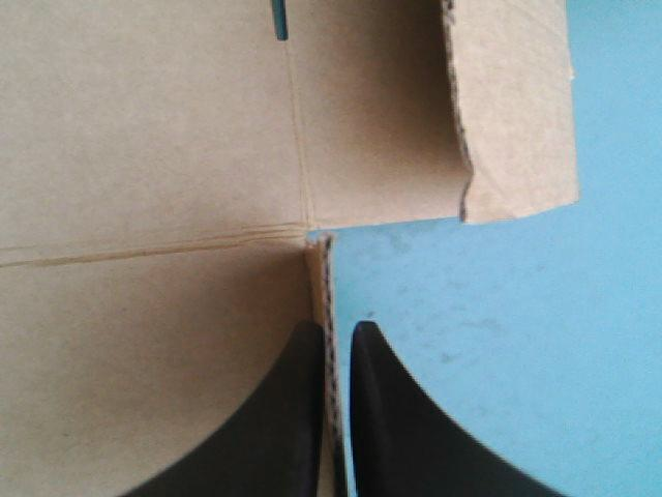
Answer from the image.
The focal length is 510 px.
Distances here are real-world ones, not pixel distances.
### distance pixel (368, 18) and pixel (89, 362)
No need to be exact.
Straight line: 136 mm.

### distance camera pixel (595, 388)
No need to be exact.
Its depth is about 202 mm.

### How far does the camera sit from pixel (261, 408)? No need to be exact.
82 mm, roughly.

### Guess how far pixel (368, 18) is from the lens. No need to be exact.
Its depth is about 168 mm.

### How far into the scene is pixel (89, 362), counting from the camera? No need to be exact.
Depth: 148 mm.

